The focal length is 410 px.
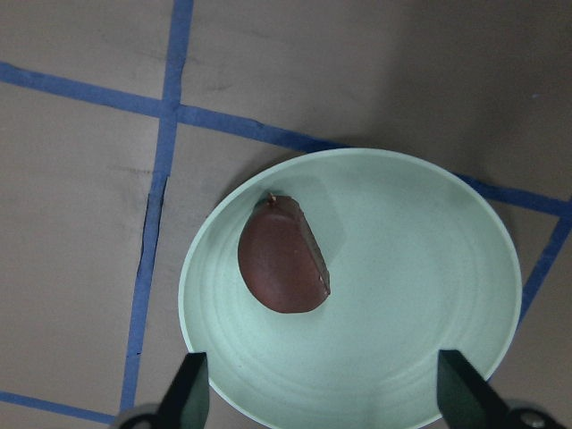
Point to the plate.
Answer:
(420,267)

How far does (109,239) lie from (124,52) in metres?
0.113

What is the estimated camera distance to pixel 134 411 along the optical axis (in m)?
0.304

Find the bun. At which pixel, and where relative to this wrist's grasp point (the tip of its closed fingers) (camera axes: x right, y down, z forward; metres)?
(281, 265), offset (-0.016, -0.031, 0.057)

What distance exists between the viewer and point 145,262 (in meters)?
0.264

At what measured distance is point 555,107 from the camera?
22.5cm

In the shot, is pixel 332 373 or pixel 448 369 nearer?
pixel 448 369

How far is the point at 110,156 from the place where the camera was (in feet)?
0.791

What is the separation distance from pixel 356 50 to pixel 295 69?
1.31 inches

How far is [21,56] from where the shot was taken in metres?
0.223

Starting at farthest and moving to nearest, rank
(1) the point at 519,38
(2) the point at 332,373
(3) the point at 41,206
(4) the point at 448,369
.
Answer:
1. (2) the point at 332,373
2. (3) the point at 41,206
3. (1) the point at 519,38
4. (4) the point at 448,369

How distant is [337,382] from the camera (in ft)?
0.943

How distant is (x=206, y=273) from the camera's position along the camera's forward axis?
0.251 meters

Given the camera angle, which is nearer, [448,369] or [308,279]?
[448,369]

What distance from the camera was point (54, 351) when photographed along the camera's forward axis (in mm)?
290

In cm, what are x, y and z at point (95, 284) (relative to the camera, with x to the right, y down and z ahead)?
(-12.8, 4.6, 27.1)

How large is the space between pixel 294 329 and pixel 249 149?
0.123 metres

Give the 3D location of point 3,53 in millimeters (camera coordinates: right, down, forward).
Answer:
(-156, -87, 223)
